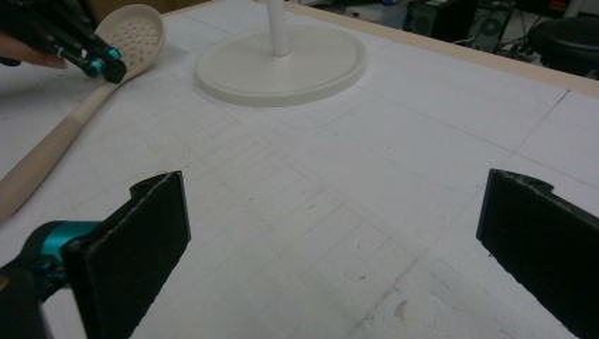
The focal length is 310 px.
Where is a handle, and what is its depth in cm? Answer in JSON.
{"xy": [21, 181], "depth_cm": 23.1}
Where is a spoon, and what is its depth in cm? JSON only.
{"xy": [132, 28], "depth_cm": 40.1}
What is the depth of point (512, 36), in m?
1.669
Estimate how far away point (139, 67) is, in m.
0.378
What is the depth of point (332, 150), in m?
0.251
